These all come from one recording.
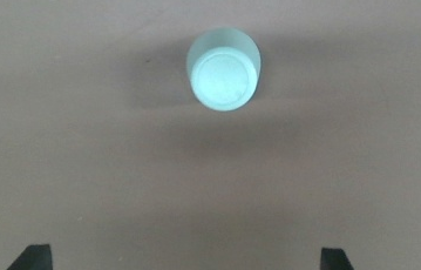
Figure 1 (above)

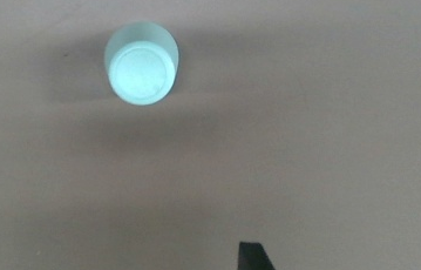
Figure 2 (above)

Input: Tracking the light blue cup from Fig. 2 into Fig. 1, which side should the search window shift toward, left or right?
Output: Right
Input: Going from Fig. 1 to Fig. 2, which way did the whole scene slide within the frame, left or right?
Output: Left
